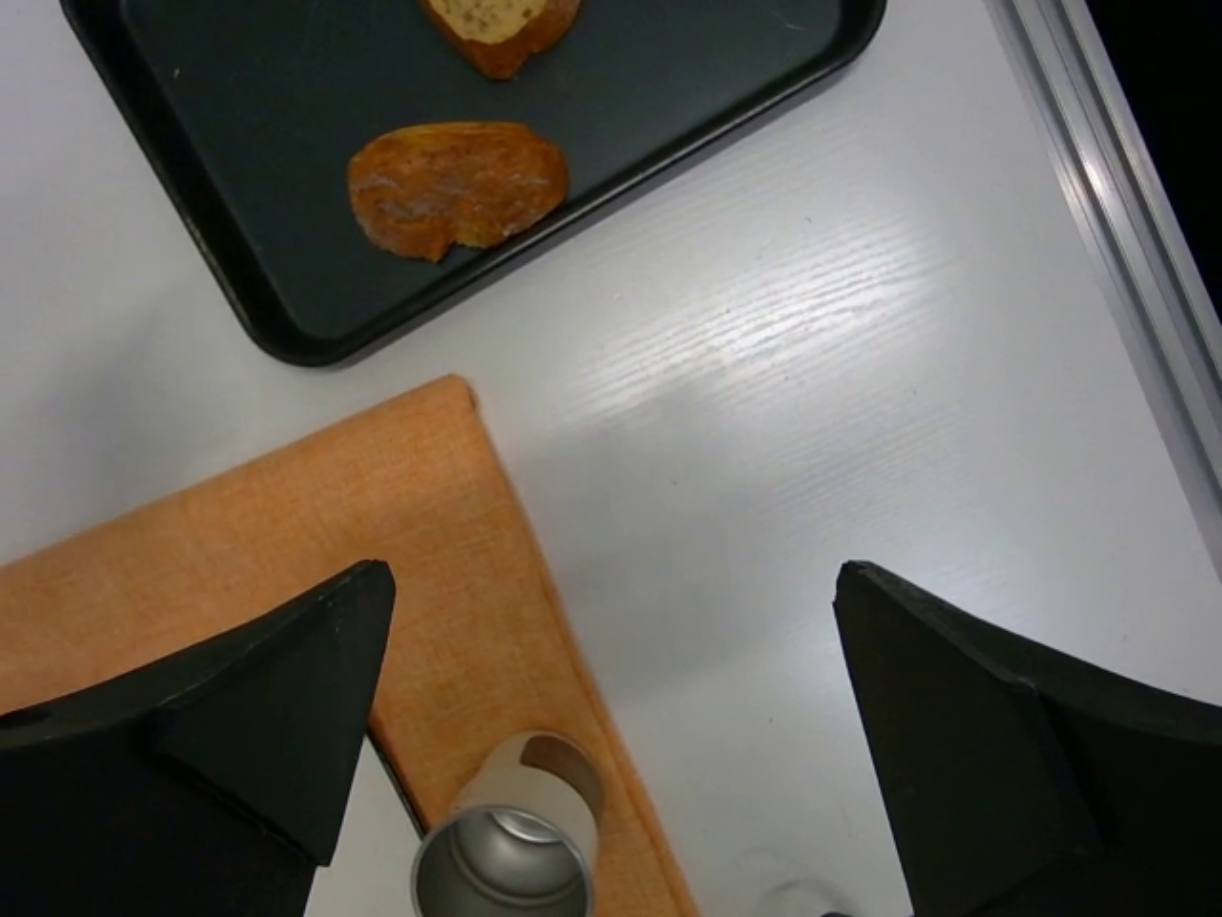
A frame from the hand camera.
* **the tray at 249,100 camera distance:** 374 mm
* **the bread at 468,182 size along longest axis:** 103 mm
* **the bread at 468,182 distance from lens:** 347 mm
